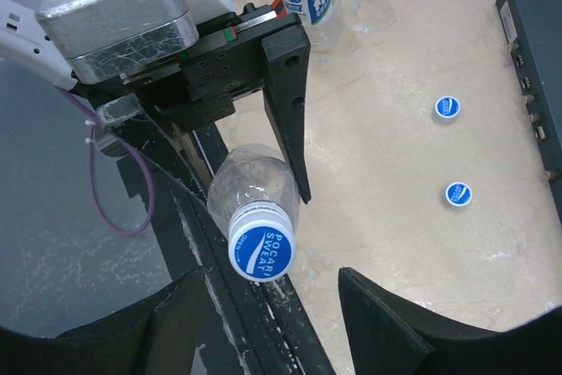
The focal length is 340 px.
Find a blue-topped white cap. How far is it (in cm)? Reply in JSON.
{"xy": [457, 191], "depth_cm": 39.6}
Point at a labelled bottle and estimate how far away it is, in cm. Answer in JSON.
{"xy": [253, 199], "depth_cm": 17.7}
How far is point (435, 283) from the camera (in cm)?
39.8
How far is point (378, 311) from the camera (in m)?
0.087
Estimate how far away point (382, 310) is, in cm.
8.7
